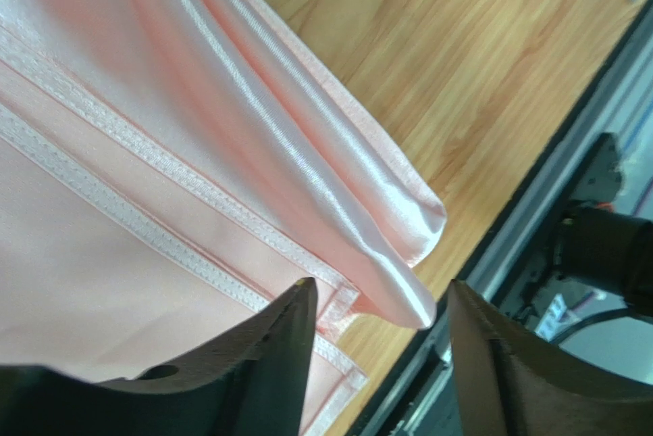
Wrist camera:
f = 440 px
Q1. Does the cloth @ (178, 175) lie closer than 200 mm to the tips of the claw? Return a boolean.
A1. True

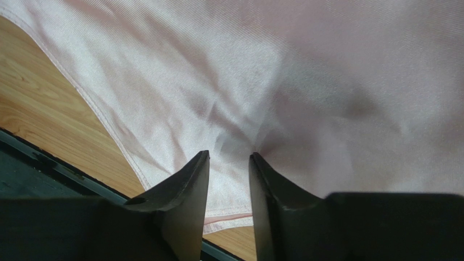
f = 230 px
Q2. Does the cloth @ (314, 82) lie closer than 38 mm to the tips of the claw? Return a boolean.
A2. False

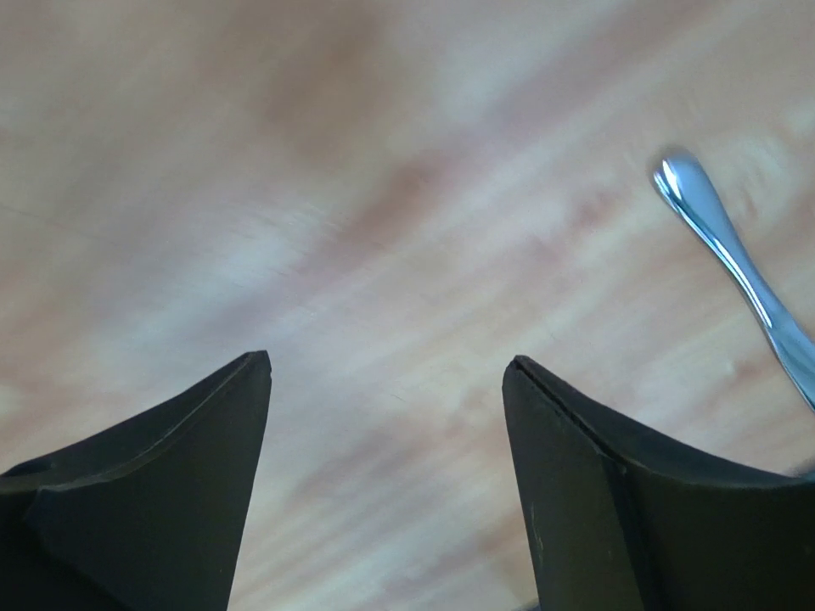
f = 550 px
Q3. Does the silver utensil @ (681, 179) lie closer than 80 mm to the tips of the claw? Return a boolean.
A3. False

